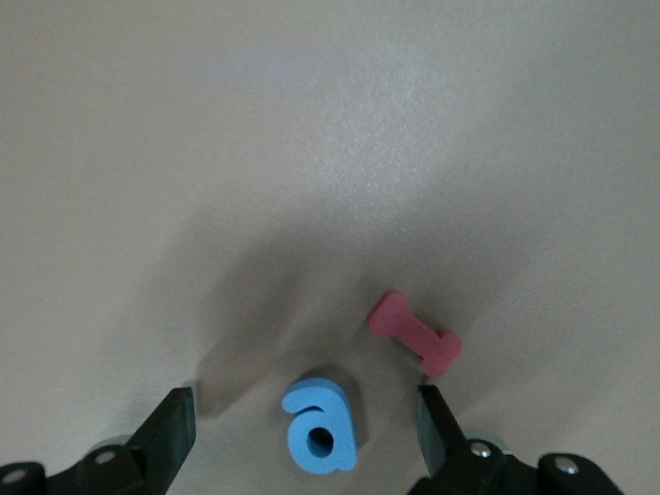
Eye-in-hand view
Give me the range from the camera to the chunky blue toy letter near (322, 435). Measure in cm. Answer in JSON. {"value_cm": 15}
